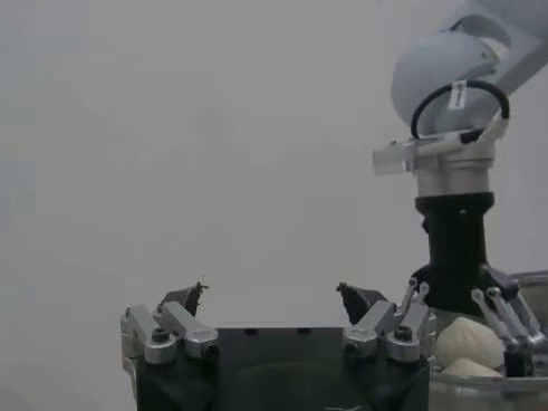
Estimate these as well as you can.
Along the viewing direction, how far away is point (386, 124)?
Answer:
That's 71.7 centimetres.
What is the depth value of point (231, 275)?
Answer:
Close to 67.9 centimetres.
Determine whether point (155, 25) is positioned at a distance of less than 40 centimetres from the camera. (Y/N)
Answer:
N
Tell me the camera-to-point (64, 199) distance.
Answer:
I'd say 65.2 centimetres.
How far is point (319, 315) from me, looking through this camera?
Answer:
About 69.1 centimetres from the camera.
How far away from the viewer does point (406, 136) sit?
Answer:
Close to 72.1 centimetres.
